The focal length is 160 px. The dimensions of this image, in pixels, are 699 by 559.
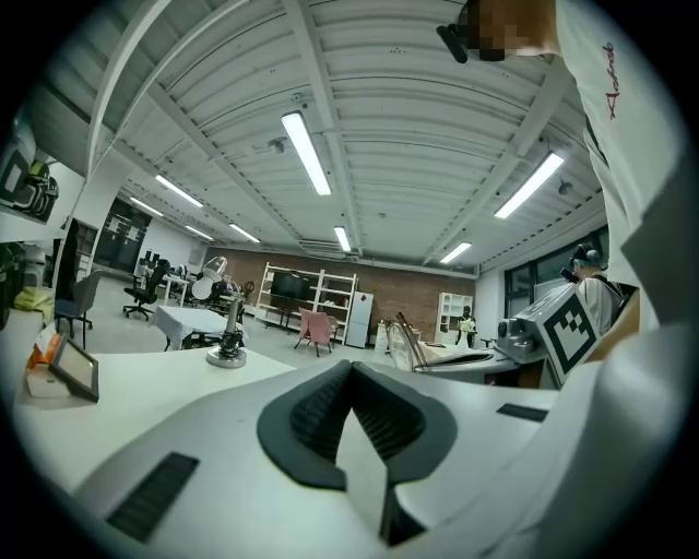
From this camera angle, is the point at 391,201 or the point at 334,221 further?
the point at 334,221

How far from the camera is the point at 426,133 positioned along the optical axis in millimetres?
1165

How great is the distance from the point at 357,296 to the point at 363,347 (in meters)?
1.395

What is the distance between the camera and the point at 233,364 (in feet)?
1.548

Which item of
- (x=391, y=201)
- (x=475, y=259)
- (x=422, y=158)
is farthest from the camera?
(x=475, y=259)

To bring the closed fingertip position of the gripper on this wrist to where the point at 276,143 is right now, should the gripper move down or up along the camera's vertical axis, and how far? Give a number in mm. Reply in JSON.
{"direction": "up", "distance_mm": 1467}

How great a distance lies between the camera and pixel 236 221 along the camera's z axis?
4.142m

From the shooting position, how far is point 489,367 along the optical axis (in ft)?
0.352

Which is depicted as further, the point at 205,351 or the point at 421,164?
the point at 421,164

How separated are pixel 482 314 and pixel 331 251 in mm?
4821

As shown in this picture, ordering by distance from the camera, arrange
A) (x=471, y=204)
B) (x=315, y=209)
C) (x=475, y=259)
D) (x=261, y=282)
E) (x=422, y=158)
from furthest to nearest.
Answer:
1. (x=261, y=282)
2. (x=475, y=259)
3. (x=315, y=209)
4. (x=471, y=204)
5. (x=422, y=158)

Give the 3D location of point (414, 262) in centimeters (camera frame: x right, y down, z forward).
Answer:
(196.6, -44.4, 469.5)

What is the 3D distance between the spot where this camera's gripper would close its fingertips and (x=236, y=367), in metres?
0.610

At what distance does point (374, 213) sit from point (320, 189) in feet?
4.331

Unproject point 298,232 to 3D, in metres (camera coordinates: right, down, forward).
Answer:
(-1.436, -1.318, 4.565)

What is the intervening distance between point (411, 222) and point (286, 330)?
14.104ft

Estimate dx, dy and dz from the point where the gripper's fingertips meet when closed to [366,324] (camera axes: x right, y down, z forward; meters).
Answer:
(0.474, 1.217, 4.181)

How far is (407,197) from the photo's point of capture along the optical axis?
94.44 inches

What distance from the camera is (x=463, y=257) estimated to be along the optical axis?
403.7 centimetres

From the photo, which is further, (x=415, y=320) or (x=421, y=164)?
(x=415, y=320)

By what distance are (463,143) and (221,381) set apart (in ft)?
8.318

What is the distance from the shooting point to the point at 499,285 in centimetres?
348.5

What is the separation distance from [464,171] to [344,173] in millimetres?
1556

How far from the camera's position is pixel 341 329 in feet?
14.280

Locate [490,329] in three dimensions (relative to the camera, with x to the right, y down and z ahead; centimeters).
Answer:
(379.3, 138.2, 347.6)

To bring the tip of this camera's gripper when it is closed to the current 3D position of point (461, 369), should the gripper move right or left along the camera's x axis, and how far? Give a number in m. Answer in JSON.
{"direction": "right", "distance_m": 0.095}

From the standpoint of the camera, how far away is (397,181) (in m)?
2.135
